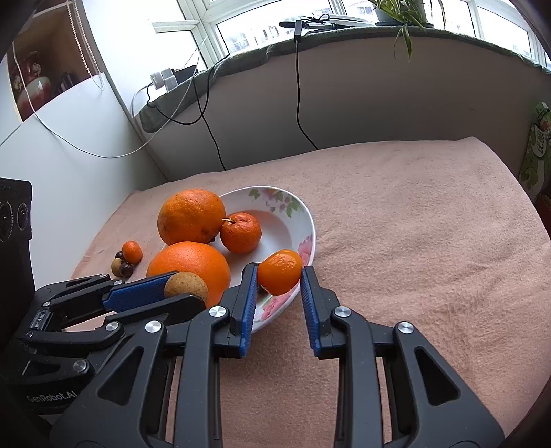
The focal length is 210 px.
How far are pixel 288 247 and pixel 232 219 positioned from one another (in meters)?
0.06

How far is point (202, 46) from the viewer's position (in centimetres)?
83.0

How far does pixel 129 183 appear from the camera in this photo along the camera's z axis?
1.657ft

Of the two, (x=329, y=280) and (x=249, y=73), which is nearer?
(x=329, y=280)

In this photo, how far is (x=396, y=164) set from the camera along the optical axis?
23.7cm

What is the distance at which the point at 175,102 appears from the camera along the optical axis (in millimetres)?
427

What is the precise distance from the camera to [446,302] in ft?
0.36

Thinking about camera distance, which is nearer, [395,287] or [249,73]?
[395,287]

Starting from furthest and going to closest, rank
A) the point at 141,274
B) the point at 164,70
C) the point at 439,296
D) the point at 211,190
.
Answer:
the point at 164,70, the point at 211,190, the point at 141,274, the point at 439,296

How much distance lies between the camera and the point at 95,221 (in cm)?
39.3

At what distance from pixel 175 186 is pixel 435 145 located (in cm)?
48.1

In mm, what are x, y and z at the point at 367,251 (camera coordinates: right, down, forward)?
(79, 29, 171)

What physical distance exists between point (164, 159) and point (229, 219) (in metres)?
0.51

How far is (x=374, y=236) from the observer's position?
0.18 m

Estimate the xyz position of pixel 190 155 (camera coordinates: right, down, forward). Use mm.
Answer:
(-241, -173, 539)

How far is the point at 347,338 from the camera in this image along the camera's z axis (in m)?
0.06

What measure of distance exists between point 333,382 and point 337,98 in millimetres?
435

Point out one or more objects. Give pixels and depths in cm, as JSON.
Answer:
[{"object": "small mandarin", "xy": [280, 272], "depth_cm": 11.2}, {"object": "brown round fruit", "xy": [186, 286], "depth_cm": 10.2}, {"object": "stemmed tangerine", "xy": [240, 232], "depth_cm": 19.5}, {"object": "floral plate", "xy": [308, 220], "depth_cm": 17.8}, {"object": "kumquat", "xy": [132, 251], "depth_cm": 26.4}]
